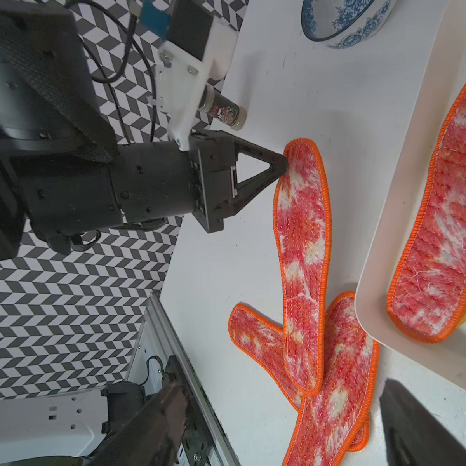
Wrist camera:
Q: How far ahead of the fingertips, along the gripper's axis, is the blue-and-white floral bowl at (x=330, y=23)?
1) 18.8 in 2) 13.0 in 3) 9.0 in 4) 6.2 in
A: 2
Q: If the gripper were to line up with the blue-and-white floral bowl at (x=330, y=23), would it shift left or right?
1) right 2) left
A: 1
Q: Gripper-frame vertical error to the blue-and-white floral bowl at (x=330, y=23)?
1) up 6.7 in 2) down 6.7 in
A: 1
